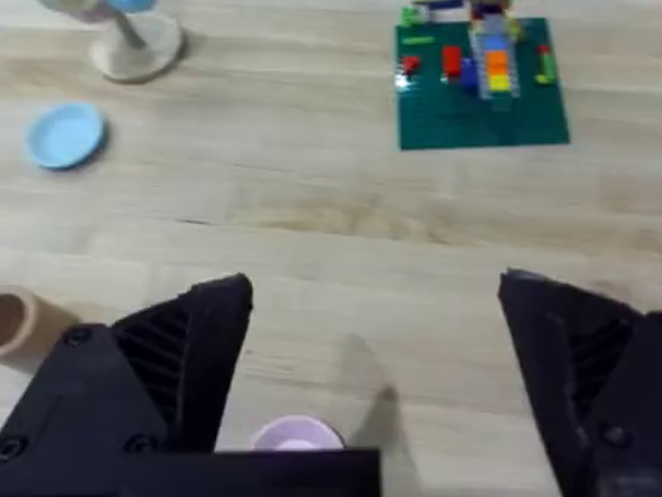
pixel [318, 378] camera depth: 439 millimeters
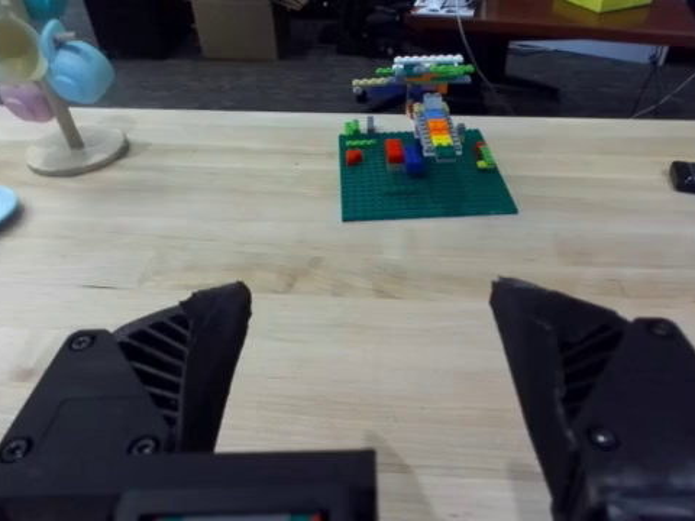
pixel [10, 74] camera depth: 468 millimeters
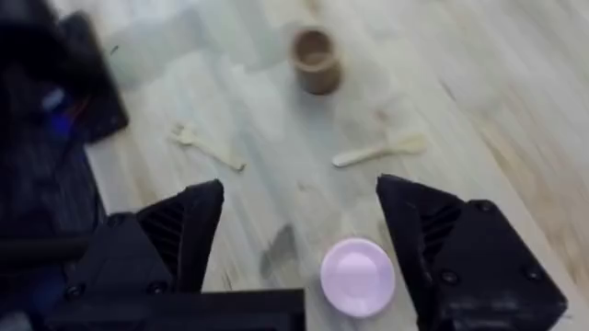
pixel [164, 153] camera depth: 434 millimeters
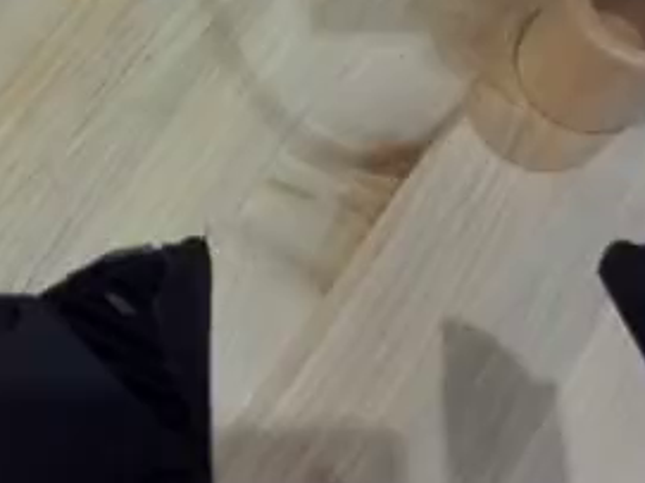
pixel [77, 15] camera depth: 356 millimeters
